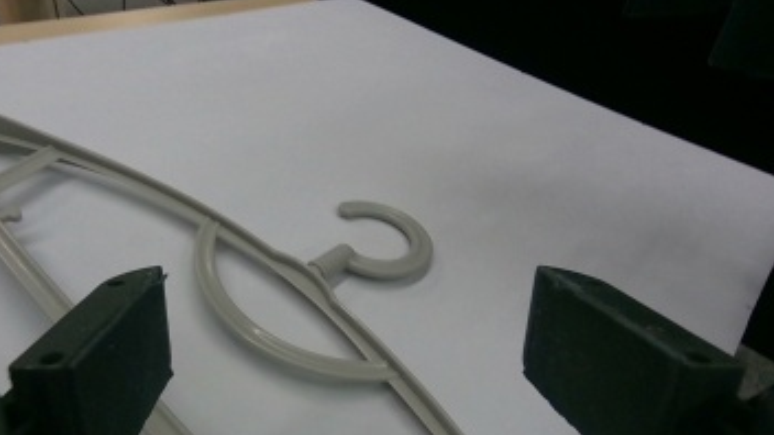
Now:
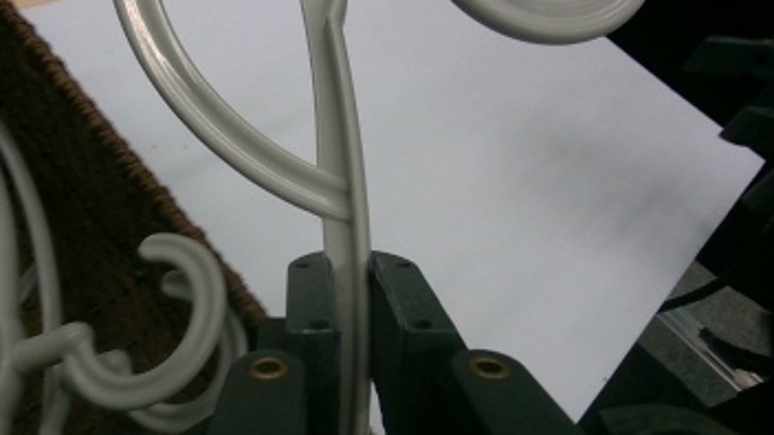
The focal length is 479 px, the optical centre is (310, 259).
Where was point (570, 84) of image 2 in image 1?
[508, 126]
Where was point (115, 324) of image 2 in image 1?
out of view
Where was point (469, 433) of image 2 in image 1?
on the gripper
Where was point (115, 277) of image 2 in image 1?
out of view
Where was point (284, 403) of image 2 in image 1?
on the gripper
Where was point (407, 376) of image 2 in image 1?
on the gripper
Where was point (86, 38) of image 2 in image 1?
out of view
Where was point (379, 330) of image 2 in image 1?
on the gripper
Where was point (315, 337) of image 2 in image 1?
on the gripper
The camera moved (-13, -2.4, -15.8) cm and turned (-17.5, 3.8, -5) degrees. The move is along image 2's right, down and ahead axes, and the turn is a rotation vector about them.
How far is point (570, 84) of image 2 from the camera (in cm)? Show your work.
Match in image 1: (508, 126)
Lens distortion: small
Without the rotation = (508, 126) rotated by (17.5, -3.8, 5) degrees = (515, -26)
Shift in y = -26 - 84 = -110 px
Pixels from centre = -26 - 259 = -285 px
Depth = (focal length * move down - pixels from centre * move ahead) / shift = (479 * (-2.4) - (-285) * (-15.8)) / (-110) = (-1149.6 - 4503) / (-110) = -5652.6 / (-110) = 51.4 cm
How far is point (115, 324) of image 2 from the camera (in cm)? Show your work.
Match in image 1: out of view, so can't triangulate
Depth ≈ 27.3 cm
